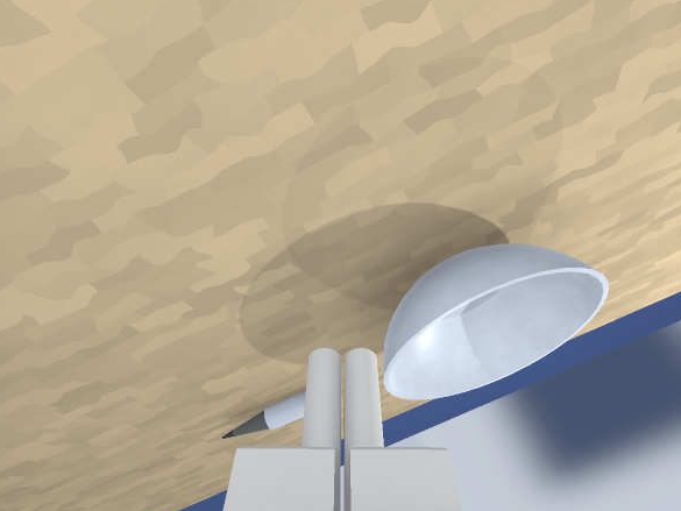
Need depth of the marker at x=272, y=416 from the camera. [m] No need to be exact. Answer in a sentence.
=> The marker at x=272, y=416 sits 0.31 meters from the camera.
Please estimate how far the bowl at x=488, y=321 lies from the marker at x=272, y=416. [m] No need to be exact. Answer in a sentence.
=> From the bowl at x=488, y=321 to the marker at x=272, y=416 it is 0.17 meters.
What depth would a depth sensor at the camera report for point x=525, y=121, in m? No need to be exact. Answer in a sentence.
=> Point x=525, y=121 is at a depth of 0.17 meters.
In terms of distance to the camera, which is greater: point x=150, y=109 or point x=448, y=367? Answer in a sentence.
=> Looking at point x=150, y=109 and point x=448, y=367, the one further back is point x=448, y=367.
Tell me whether point x=353, y=181 is closer to the camera than the bowl at x=488, y=321.
=> yes
Out of point x=483, y=122 and point x=539, y=181, which one is the farther away? Answer in a sentence.
=> Depth comparison of point x=483, y=122 and point x=539, y=181: the farther is point x=539, y=181.
How far away does point x=133, y=236 sit from the point where this was shot, in m? No need to be exact. Answer in a sentence.
=> Point x=133, y=236 sits 0.16 meters from the camera.
How much is the distance from point x=150, y=109 to point x=448, y=367, in m? No need to be exact. Answer in a sentence.
=> distance from point x=150, y=109 to point x=448, y=367 is roughly 0.24 meters
